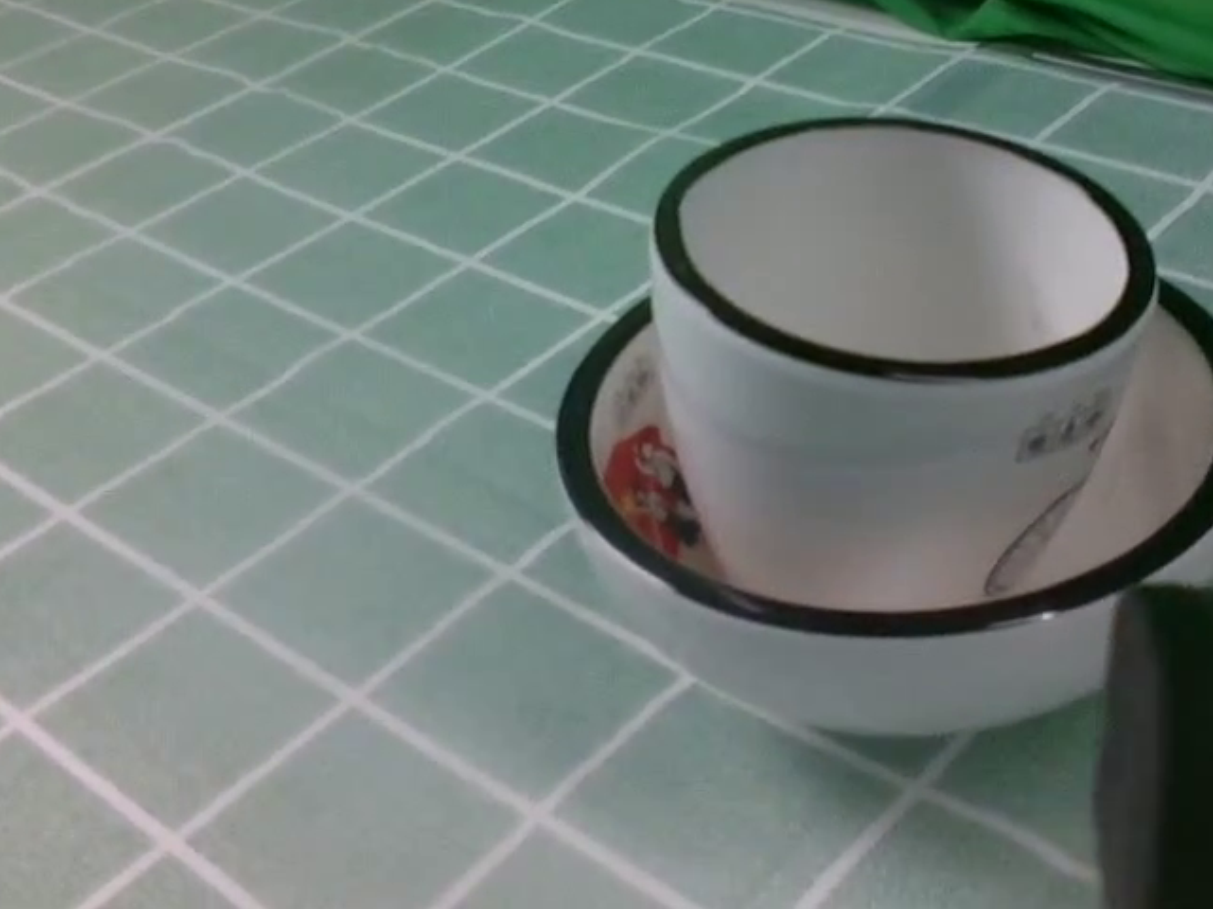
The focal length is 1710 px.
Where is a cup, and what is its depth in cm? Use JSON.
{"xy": [899, 266], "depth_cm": 29.8}
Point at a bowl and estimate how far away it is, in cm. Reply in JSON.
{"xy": [890, 673], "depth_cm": 24.3}
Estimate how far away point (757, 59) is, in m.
0.52
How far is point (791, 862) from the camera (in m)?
0.27
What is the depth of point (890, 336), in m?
0.30
